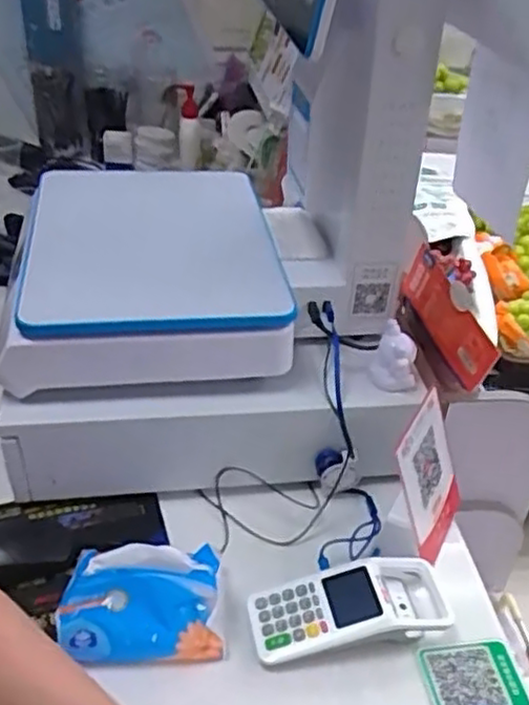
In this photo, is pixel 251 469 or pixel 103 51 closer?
pixel 251 469

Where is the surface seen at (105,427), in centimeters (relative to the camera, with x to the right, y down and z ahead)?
(-14.5, 7.2, 66.9)

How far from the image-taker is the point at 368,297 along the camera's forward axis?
749 millimetres

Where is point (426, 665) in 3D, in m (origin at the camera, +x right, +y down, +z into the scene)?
(0.139, 0.270, 0.586)

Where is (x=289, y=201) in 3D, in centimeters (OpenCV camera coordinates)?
(3.3, -18.3, 92.6)

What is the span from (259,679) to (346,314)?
37.3 cm

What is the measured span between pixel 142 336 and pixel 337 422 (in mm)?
206

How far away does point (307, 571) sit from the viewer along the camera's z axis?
641mm

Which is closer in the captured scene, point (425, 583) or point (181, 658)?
point (181, 658)

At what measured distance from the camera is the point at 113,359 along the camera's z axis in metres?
0.66

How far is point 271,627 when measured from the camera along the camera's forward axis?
59.3 cm

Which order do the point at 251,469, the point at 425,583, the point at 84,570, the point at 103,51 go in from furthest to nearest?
the point at 103,51 > the point at 251,469 > the point at 425,583 > the point at 84,570

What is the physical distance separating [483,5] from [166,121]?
2.503ft

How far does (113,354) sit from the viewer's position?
657mm

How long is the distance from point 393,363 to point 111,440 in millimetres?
279

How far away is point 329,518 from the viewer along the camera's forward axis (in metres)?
0.71

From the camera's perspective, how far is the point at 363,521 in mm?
694

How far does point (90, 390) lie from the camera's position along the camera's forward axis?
2.210ft

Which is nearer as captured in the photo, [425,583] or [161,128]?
[425,583]

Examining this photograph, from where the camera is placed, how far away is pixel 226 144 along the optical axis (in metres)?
1.19

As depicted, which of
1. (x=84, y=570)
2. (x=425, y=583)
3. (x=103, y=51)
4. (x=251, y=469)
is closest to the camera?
(x=84, y=570)

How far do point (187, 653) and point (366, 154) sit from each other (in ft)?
1.55

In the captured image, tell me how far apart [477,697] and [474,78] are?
0.55m
